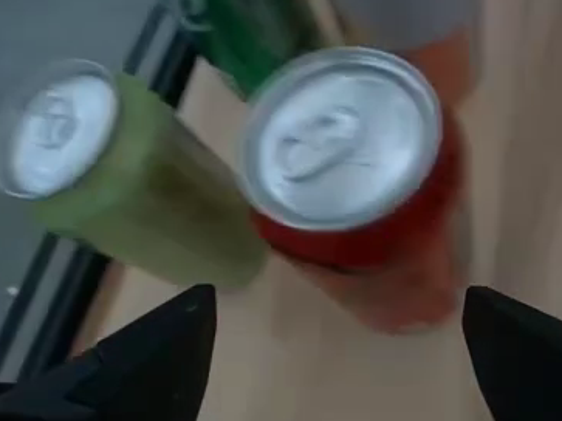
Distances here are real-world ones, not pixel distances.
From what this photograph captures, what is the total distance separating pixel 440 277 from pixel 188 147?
0.356ft

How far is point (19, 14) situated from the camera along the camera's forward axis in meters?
2.064

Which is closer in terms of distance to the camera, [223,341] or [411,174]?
[411,174]

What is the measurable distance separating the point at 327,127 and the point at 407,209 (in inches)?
1.18

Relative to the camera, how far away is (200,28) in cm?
23.3

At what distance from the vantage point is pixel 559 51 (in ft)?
0.955

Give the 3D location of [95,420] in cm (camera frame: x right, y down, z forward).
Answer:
(-2.1, 2.4, 5.6)

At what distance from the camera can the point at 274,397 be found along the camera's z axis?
231 millimetres

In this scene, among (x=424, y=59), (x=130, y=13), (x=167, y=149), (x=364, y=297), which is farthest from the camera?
(x=130, y=13)

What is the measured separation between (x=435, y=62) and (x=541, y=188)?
0.100m

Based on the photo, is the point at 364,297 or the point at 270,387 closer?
the point at 364,297

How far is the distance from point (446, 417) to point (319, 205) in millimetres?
128

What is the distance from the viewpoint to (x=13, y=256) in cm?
155.5

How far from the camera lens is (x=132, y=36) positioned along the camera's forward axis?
1759mm

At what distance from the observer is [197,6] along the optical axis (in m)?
0.220

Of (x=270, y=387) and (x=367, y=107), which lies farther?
(x=270, y=387)

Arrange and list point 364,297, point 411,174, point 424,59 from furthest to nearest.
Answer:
point 424,59 → point 364,297 → point 411,174

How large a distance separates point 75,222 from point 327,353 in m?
0.124

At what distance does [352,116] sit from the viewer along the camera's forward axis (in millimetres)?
130

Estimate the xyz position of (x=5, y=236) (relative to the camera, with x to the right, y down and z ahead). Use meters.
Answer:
(-0.868, 0.082, 1.604)

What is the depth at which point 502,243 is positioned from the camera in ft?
0.861

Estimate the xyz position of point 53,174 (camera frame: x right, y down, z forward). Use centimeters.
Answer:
(-7.5, -1.2, 16.9)

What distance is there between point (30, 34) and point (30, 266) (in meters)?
1.001
